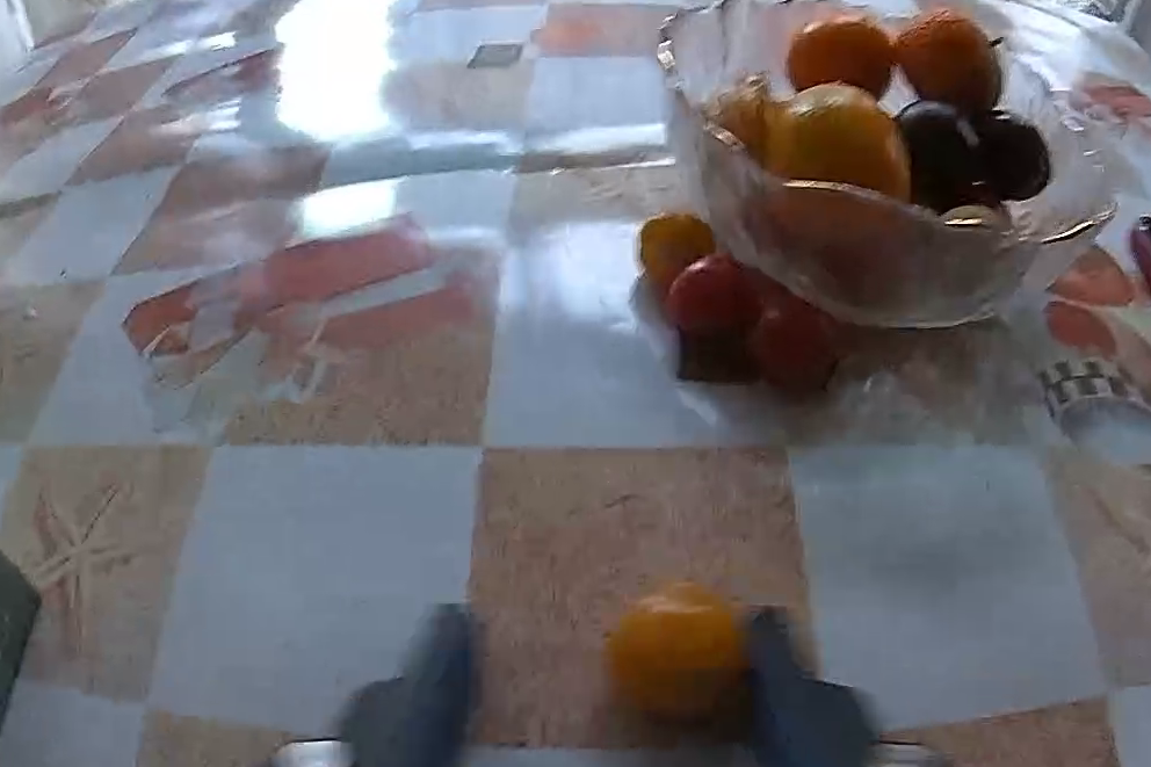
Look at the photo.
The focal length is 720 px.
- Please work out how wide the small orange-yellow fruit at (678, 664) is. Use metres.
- approximately 0.023 metres
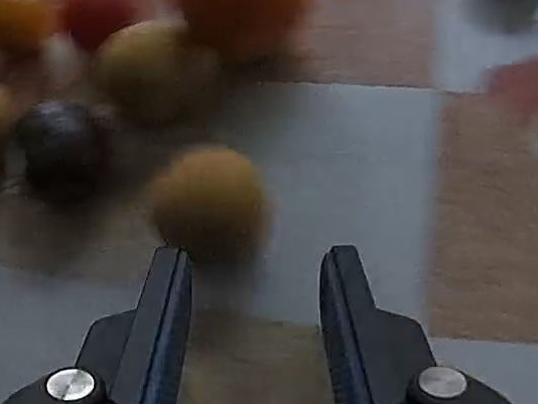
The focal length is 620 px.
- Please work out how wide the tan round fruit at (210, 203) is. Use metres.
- approximately 0.027 metres
